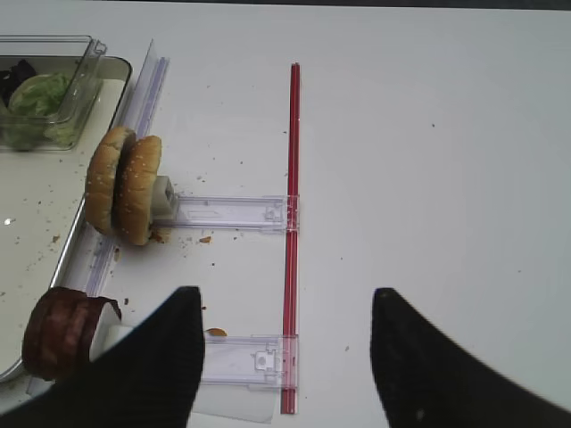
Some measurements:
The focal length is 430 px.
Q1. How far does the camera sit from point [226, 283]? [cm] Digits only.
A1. 37

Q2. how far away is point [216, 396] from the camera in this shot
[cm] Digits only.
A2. 31

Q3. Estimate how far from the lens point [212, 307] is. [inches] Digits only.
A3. 14

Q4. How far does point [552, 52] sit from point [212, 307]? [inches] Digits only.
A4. 21

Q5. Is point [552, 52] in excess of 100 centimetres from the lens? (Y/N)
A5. N

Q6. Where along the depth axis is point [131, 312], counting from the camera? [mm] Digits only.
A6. 349

